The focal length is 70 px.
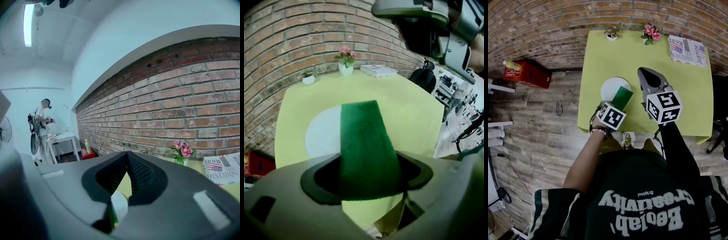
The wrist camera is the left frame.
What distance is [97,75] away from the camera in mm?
612

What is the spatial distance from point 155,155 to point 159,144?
3.65 inches

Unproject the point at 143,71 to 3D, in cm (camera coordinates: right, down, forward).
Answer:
(15.8, -34.2, 42.6)

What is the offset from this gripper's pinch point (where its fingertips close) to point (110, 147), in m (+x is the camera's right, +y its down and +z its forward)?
(-0.128, 0.281, 0.708)

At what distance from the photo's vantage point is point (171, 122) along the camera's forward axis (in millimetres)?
336

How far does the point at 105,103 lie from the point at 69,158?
7.355 ft

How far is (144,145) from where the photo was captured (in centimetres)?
48.0

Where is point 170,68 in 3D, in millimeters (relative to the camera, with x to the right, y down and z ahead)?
(289, -301, 293)

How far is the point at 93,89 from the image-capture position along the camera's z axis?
861 millimetres

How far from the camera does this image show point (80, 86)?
1108 millimetres

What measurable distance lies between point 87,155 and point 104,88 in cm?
97.7

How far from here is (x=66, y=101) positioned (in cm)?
199.9

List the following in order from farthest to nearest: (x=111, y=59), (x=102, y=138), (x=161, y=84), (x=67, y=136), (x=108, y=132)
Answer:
(x=67, y=136), (x=102, y=138), (x=108, y=132), (x=111, y=59), (x=161, y=84)

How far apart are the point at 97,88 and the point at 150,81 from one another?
0.753 meters

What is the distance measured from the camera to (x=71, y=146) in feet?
6.856

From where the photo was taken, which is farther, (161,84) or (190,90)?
(161,84)

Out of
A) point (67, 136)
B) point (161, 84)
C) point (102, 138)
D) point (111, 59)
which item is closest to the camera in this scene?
point (161, 84)

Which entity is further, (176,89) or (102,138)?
(102,138)

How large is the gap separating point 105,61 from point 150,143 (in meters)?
0.752

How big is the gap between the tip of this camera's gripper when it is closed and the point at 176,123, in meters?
0.369

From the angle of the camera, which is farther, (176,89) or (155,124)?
(155,124)

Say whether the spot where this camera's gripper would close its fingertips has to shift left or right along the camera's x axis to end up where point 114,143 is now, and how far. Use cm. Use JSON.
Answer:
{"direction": "left", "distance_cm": 6.5}

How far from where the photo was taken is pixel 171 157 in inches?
10.04

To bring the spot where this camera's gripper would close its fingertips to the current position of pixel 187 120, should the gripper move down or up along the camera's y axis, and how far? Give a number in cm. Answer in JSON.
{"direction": "up", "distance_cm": 4.4}

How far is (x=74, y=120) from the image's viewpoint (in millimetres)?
2130

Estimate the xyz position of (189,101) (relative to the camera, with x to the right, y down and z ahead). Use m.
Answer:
(0.352, -0.092, 0.256)

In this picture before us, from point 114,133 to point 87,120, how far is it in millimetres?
788
